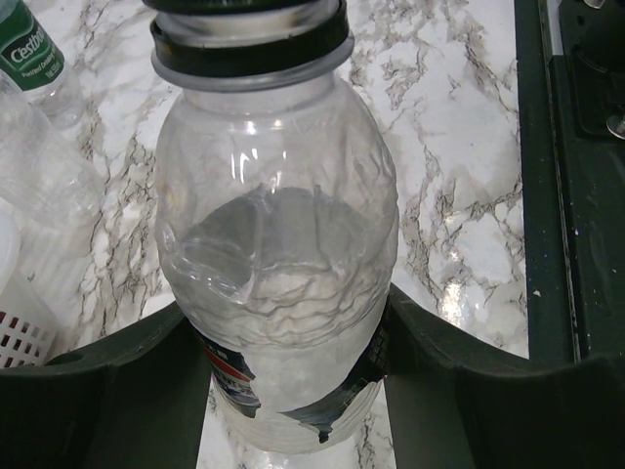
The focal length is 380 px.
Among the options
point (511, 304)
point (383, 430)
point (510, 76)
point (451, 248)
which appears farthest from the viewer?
point (510, 76)

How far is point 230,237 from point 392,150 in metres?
0.29

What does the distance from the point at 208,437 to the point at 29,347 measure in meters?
0.13

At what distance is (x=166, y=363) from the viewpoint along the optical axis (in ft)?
0.30

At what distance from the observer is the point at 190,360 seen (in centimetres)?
11.0

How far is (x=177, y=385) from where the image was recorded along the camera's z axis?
9.9cm

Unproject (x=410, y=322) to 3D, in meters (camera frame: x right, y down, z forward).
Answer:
(0.025, 0.022, 0.098)

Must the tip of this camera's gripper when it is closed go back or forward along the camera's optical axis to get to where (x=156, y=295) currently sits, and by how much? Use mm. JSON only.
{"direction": "forward", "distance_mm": 140}

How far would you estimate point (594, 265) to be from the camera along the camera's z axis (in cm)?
28.3

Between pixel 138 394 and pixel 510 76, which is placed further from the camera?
pixel 510 76

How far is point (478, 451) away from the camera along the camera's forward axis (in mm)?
62

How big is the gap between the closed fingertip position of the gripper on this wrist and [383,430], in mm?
145

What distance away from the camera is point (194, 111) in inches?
2.69

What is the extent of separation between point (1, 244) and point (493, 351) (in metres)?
0.23

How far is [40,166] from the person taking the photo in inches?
10.46

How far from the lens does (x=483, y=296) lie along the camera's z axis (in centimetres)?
27.5

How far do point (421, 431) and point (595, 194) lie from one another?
31.5 centimetres

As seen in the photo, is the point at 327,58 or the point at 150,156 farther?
the point at 150,156

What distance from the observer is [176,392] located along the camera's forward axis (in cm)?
9.9

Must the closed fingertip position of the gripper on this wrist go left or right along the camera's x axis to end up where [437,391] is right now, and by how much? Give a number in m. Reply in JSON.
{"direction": "right", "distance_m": 0.030}

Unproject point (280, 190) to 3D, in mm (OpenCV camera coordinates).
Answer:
(-6, -9, 67)

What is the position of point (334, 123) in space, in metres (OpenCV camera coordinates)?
(0.004, -0.021, 0.071)

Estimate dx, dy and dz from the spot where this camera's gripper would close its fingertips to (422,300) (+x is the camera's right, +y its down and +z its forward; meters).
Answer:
(0.084, 0.026, 0.127)

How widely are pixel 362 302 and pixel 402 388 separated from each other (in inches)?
1.44

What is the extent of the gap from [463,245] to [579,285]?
87 millimetres

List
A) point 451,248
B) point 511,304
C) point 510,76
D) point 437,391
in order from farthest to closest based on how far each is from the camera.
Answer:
point 510,76
point 451,248
point 511,304
point 437,391
